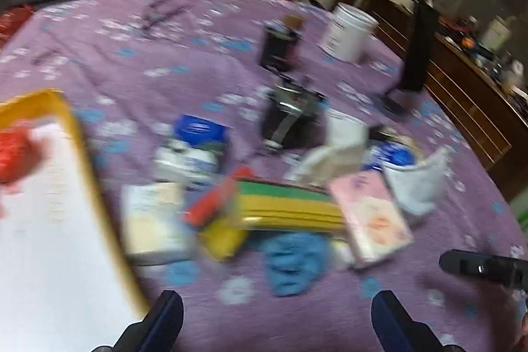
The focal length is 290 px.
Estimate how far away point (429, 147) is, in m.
0.438
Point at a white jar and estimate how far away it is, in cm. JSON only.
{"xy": [349, 29], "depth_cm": 45.3}
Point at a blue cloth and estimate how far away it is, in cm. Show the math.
Location: (292, 261)
Edges: (293, 231), (302, 293)
Size in pixels = sqrt((302 - 293)^2 + (293 - 231)^2) = 63 px
Real size: about 4.9 cm
Distance from the camera = focal length * real size / size in pixels = 290 * 4.9 / 63 = 22.6 cm
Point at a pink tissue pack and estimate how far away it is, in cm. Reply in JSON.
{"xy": [372, 214], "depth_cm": 23.3}
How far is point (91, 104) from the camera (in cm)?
26.0
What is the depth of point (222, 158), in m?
0.279
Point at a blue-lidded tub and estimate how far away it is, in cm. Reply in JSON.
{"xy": [199, 134], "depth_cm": 25.3}
